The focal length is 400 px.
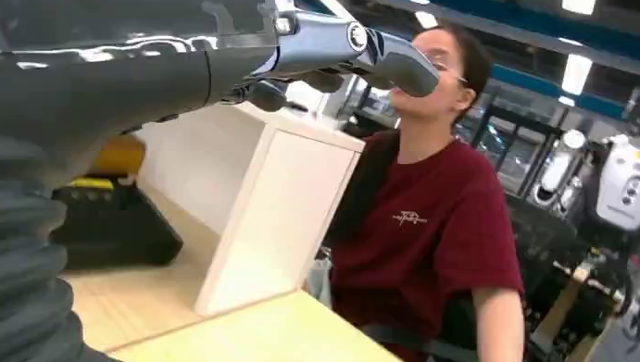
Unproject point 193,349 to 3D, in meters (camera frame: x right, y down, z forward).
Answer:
(-0.124, 0.165, 0.391)

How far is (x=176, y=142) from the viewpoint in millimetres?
728

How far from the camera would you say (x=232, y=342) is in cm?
42.4

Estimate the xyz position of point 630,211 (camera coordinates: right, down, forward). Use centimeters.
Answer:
(124.4, 12.3, 152.1)

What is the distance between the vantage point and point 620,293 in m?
1.594

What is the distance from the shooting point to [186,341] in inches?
15.70

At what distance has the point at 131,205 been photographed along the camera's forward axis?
1.737ft

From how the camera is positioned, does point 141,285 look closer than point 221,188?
Yes

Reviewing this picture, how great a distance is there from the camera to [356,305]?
2.630 feet

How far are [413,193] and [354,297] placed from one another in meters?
0.247

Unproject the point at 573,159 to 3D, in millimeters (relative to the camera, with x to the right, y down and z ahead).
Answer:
(1135, -95, 1714)

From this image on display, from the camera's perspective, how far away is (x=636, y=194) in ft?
4.950

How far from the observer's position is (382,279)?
0.759 m

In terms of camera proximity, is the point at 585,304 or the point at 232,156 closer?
the point at 232,156

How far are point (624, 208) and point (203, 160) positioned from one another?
1662mm

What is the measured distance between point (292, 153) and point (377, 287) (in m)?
0.427

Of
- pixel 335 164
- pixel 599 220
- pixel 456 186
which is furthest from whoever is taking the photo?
pixel 599 220

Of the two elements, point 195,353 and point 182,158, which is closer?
point 195,353

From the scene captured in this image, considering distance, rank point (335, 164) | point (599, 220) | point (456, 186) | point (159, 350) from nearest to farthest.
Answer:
point (159, 350), point (335, 164), point (456, 186), point (599, 220)

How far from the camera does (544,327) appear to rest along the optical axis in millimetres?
1757

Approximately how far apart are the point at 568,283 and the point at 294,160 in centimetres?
175.2

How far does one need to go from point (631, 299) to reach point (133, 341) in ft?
6.298

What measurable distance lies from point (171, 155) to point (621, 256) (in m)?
1.793
